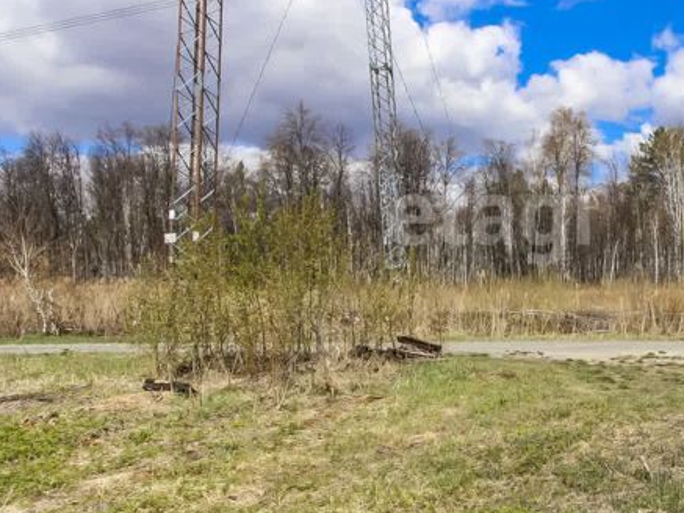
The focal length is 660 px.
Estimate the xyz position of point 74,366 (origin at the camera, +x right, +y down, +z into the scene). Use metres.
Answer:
(-4.02, 1.71, 11.80)

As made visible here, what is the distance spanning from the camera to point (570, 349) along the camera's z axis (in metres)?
12.3

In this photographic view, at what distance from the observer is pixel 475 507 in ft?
13.6

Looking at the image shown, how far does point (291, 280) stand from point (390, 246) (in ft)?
36.6

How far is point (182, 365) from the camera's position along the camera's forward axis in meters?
9.87

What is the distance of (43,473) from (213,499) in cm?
174

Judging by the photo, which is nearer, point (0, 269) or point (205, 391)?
point (205, 391)

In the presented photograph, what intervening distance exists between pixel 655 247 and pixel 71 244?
153ft

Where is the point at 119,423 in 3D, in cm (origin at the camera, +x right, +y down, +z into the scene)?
(-211, 166, 743)

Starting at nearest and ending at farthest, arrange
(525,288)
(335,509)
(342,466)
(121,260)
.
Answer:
(335,509), (342,466), (525,288), (121,260)

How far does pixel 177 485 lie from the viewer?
207 inches

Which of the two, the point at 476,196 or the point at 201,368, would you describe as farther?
the point at 476,196

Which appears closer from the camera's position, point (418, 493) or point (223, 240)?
point (418, 493)

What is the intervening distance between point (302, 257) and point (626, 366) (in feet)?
17.2

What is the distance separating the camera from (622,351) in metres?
11.6

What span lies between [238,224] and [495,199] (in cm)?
3817

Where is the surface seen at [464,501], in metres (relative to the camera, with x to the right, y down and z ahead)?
(0.83, 1.60, 4.32)

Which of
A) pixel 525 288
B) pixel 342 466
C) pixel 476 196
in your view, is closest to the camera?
pixel 342 466

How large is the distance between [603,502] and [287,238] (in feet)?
18.5

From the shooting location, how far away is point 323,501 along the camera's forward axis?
464cm

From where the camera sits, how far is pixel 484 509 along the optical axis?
409 centimetres

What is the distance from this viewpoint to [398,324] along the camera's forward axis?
10.6m

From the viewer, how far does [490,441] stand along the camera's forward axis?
5667mm
